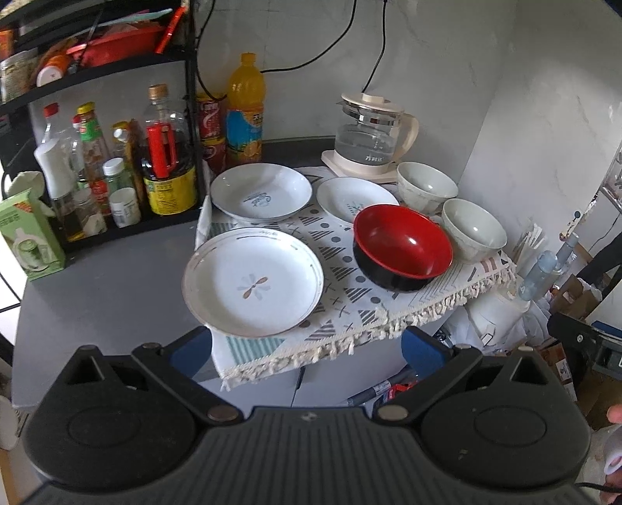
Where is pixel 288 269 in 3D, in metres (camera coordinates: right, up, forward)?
(-0.031, -0.014, 0.459)

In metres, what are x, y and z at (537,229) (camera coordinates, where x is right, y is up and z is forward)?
(0.797, 0.108, 0.775)

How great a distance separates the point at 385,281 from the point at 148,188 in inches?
17.39

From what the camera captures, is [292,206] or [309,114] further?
[309,114]

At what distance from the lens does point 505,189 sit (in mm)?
1013

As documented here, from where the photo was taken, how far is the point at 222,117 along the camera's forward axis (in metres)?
0.57

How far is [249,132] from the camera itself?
57.8 cm

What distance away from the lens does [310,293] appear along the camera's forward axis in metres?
0.42

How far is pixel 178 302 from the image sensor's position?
15.91 inches

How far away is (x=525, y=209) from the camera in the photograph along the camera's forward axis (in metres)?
0.95

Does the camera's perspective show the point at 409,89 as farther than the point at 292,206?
Yes

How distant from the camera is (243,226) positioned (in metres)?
0.53

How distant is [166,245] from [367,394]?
36.87 inches

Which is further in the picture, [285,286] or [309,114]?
[309,114]

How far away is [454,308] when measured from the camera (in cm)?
51.7

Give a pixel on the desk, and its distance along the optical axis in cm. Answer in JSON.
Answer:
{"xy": [97, 280], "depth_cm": 40.6}

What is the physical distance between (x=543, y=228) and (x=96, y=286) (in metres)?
1.41

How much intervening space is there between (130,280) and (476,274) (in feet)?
2.15
